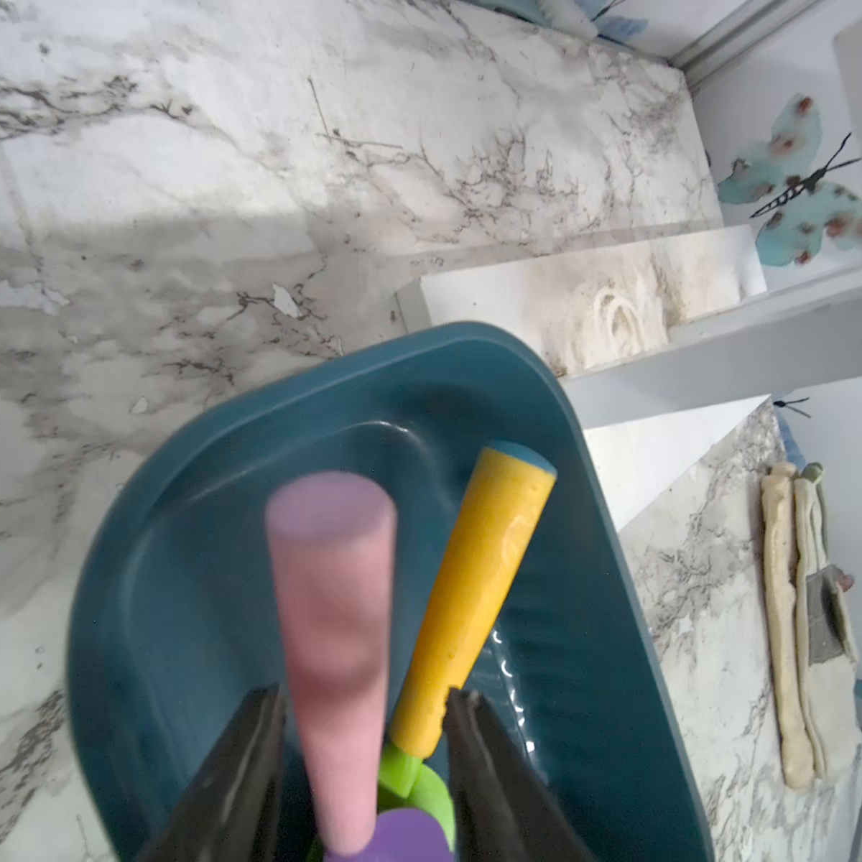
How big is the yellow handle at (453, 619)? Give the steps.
Real span ≈ 9.3 cm
Endpoints: (400, 749), (525, 447)
Apparent span = √((525 − 400)² + (749 − 447)²) = 327 px
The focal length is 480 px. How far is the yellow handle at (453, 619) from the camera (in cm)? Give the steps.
Depth = focal length × real span / apparent span = 480 × 9.3 / 327 = 13.7 cm
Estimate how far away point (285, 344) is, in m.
0.184
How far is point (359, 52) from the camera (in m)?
0.229
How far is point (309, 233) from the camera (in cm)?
19.8
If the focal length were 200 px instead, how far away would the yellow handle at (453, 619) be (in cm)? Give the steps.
Depth = focal length × real span / apparent span = 200 × 9.3 / 327 = 5.7 cm
